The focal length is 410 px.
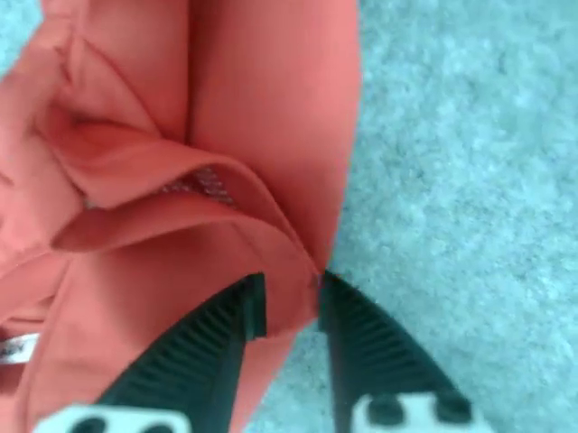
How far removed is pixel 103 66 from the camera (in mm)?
91

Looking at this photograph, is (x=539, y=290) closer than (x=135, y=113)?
No

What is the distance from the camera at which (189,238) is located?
12.3 centimetres

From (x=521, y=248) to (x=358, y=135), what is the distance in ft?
0.220

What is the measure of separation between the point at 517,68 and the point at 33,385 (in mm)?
176

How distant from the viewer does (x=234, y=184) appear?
4.57 inches

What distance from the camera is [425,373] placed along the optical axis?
0.087 m

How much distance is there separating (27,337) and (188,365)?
97mm

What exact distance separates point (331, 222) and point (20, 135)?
84 millimetres

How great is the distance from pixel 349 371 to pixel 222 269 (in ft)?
0.185

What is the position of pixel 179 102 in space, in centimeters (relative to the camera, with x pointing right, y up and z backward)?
(-2.9, 3.1, -10.9)

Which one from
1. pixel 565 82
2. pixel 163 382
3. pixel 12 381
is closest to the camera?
pixel 163 382

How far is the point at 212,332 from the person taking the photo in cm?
10.3

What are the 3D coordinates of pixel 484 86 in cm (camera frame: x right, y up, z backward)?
(6.2, 4.2, -12.9)

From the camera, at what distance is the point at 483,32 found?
4.95 inches

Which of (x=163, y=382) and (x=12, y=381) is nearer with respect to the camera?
(x=163, y=382)

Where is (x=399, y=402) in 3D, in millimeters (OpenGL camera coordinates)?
(21, -35, -78)

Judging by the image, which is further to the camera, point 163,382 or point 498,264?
point 498,264

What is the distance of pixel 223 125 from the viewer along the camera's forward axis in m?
0.121

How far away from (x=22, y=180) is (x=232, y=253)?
0.062 meters

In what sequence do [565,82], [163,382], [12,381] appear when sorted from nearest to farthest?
[163,382] → [565,82] → [12,381]

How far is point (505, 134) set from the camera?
0.131 meters

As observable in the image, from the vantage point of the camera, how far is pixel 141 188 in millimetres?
88
